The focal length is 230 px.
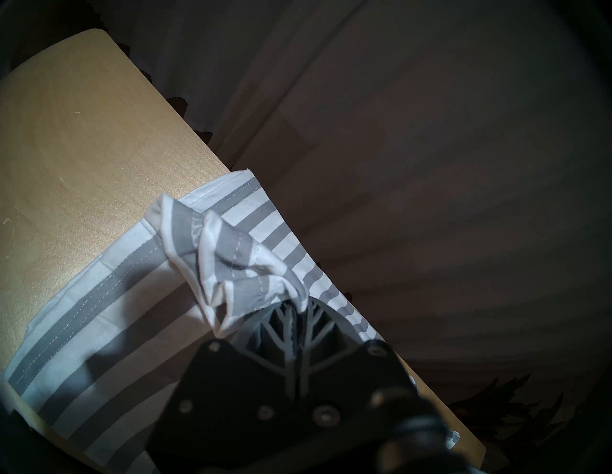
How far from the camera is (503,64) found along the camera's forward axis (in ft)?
1.247

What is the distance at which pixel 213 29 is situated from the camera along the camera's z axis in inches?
25.70

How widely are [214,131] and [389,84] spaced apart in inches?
29.20

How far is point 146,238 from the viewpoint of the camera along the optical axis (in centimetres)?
17.9

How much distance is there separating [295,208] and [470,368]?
1246 mm

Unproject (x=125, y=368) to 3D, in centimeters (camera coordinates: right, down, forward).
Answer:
(-12.9, 9.7, 14.5)

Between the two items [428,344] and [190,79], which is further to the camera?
[428,344]

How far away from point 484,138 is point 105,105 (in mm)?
726

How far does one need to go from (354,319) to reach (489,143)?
56.7 cm

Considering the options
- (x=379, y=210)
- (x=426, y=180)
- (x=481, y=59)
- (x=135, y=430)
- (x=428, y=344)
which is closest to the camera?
(x=135, y=430)

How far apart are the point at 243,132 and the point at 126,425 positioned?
95.3 cm

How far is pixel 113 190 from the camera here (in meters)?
0.177

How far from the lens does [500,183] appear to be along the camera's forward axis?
0.542 meters

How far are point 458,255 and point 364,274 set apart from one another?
16.74 inches

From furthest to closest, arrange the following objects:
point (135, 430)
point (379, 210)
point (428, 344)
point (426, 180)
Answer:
point (428, 344) → point (379, 210) → point (426, 180) → point (135, 430)

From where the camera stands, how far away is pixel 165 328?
0.170 meters

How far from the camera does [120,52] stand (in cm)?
20.5

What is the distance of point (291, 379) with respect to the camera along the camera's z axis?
0.214 ft

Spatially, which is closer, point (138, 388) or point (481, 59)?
point (138, 388)

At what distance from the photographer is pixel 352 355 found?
7.3cm

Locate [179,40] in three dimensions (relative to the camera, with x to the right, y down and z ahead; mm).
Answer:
(-464, -742, 735)

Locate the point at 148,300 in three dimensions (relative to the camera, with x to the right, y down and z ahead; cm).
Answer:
(-11.9, 5.1, 16.9)

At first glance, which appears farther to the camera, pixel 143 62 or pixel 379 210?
pixel 143 62
